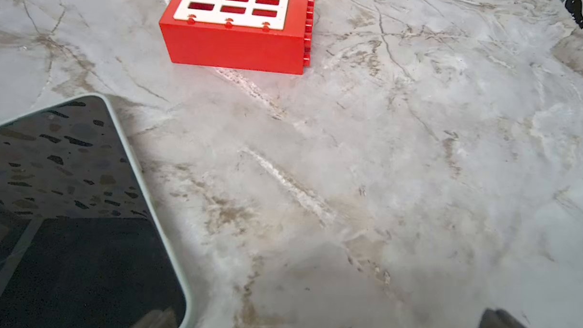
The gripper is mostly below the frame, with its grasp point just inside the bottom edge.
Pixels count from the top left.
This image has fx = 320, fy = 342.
The off-center distance of the red box at pixel (228,44) from the gripper centerline is 7.3 centimeters left.
The Euclidean distance from the gripper fingertips to the phone at pixel (68,261) is 12.6 centimeters.
The red box at pixel (228,44) lies at roughly 22.5 centimeters from the camera.
